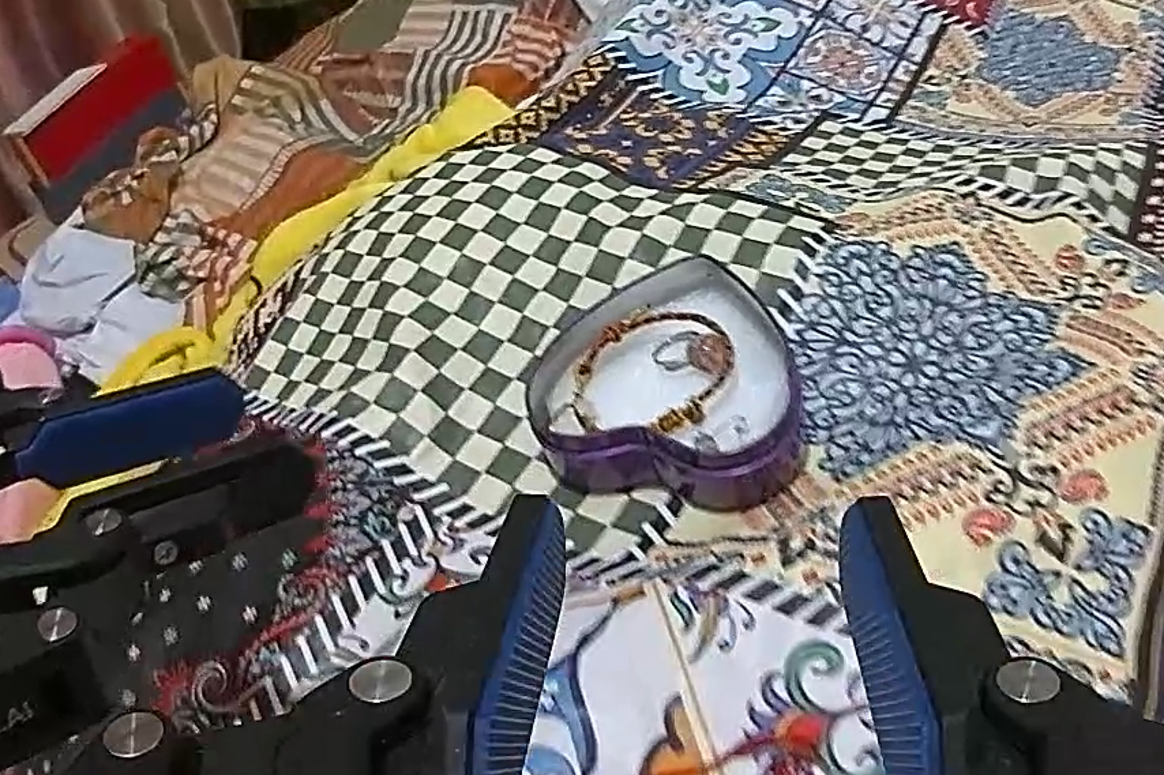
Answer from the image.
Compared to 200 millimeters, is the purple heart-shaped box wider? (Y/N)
N

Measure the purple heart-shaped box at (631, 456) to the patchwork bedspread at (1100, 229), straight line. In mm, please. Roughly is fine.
Approximately 255 millimeters

